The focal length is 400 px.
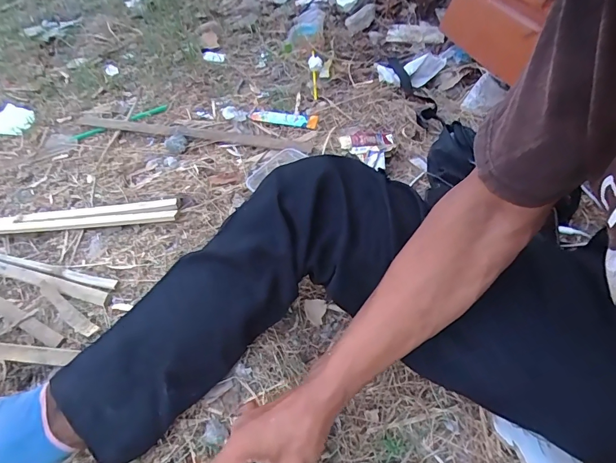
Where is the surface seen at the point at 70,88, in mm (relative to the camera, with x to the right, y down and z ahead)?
(-596, -357, 994)

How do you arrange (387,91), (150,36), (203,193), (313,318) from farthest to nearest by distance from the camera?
(150,36) > (387,91) > (203,193) > (313,318)

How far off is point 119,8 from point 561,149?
5.006ft

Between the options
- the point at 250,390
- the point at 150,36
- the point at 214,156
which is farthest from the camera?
the point at 150,36

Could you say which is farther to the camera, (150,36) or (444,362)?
(150,36)

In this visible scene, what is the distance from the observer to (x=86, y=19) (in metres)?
1.269

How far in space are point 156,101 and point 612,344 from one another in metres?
0.913

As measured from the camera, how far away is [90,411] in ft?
1.292

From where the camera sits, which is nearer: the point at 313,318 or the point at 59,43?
the point at 313,318

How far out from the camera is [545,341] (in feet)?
1.276

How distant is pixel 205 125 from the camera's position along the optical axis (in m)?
0.815

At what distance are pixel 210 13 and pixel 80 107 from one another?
0.522 meters

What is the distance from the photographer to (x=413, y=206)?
43.0 centimetres

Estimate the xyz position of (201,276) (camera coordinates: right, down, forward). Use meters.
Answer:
(-0.115, 0.049, 0.425)

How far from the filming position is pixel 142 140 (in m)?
0.814

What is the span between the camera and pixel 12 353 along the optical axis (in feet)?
1.636

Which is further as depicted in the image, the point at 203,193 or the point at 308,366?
the point at 203,193

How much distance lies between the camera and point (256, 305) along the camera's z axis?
418mm

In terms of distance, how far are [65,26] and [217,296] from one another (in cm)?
127.2

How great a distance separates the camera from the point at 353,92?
85.1cm

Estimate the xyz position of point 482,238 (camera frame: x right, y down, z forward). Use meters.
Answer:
(0.145, 0.006, 0.330)

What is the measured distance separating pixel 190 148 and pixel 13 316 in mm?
395

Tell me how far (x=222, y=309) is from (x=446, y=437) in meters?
0.266
